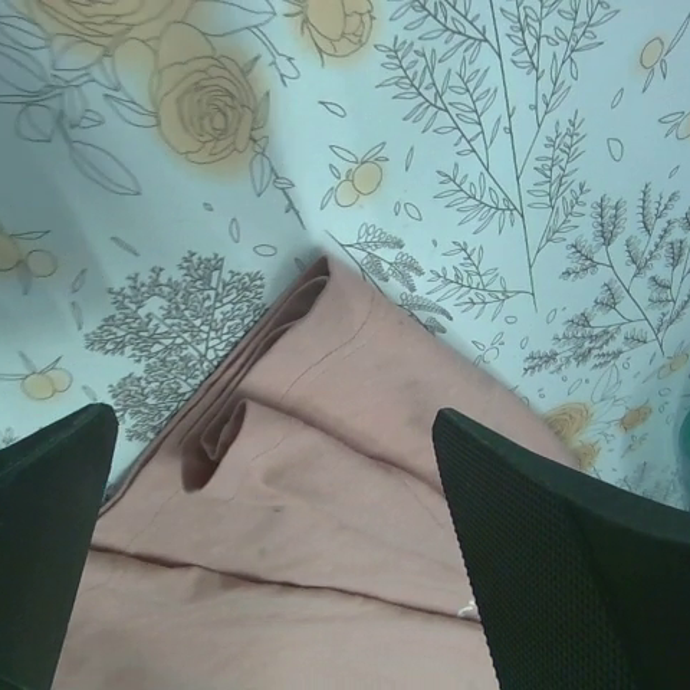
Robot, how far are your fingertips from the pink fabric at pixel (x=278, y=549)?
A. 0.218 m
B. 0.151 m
B

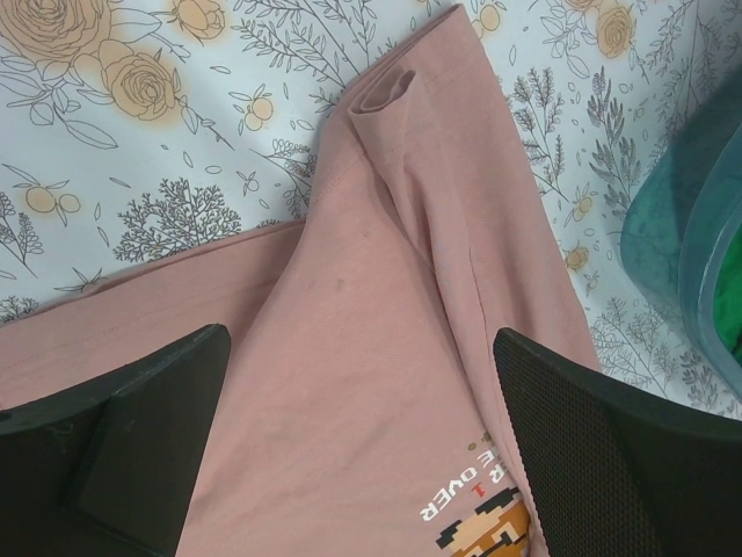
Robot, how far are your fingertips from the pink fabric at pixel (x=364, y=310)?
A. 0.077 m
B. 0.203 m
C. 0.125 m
C

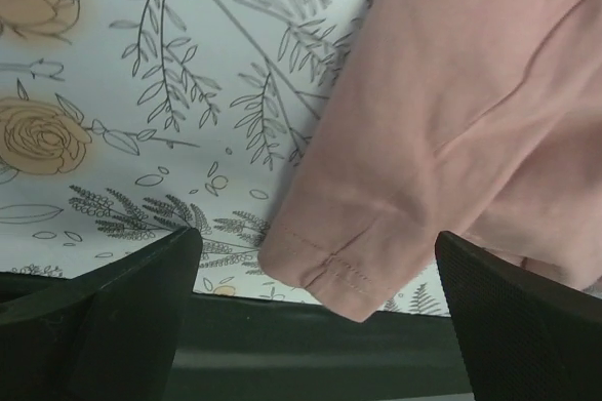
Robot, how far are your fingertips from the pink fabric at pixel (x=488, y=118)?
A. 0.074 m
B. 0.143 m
A

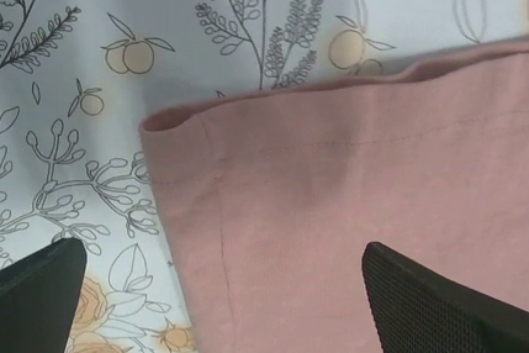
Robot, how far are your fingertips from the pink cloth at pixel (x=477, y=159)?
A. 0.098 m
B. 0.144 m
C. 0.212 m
A

